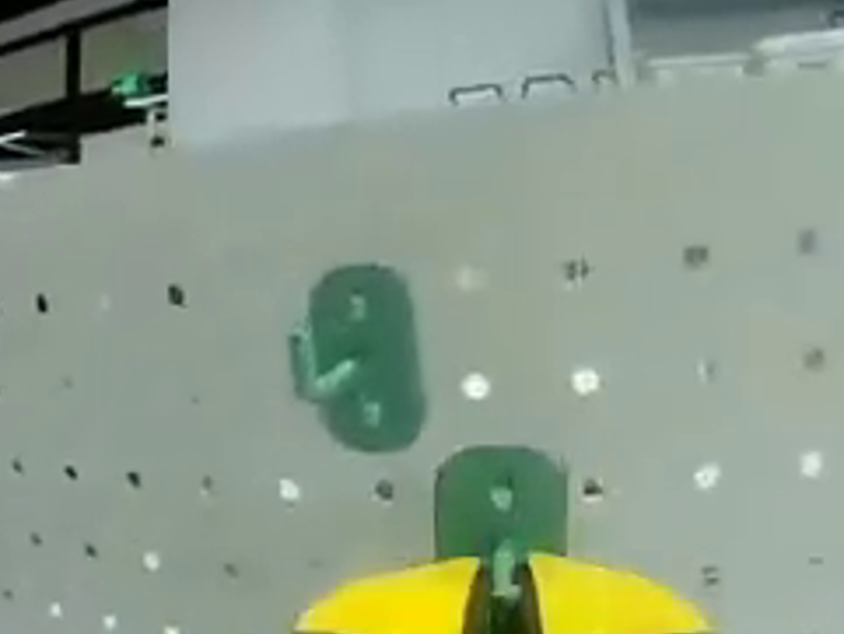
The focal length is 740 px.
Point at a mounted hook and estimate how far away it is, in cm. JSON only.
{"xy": [358, 355], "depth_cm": 16.9}
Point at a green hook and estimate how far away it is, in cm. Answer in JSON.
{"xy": [499, 495], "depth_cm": 12.9}
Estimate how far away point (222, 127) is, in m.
2.643
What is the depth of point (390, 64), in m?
2.757
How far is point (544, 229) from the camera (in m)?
0.162
